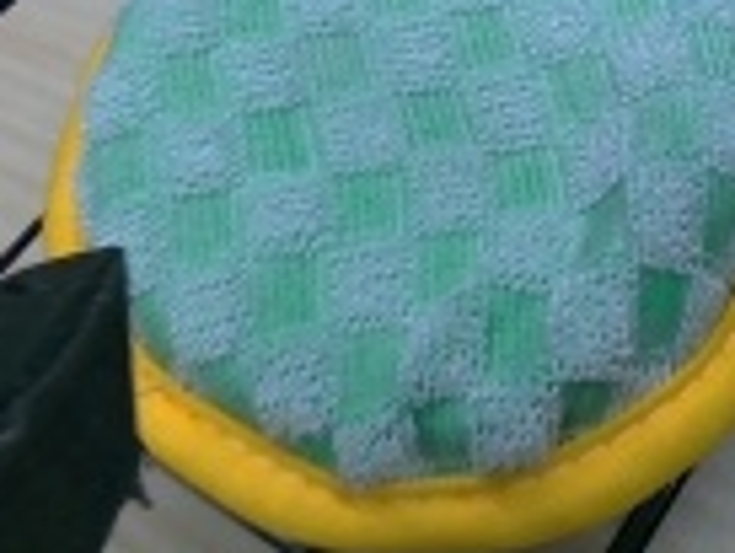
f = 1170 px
The distance between the lens and the surface at x=732, y=308 is one hundred fifty-one millimetres.
Checking the surface at x=512, y=491 against the surface at x=265, y=18, the one with less depth is the surface at x=512, y=491.
Of the surface at x=185, y=93 and the surface at x=576, y=426, the one farther from the camera is the surface at x=185, y=93.
The segment joining the surface at x=244, y=459 and the surface at x=732, y=308 has a length of sixty-six millimetres.
The camera is separated from the surface at x=244, y=459 by one hundred fifty-one millimetres.
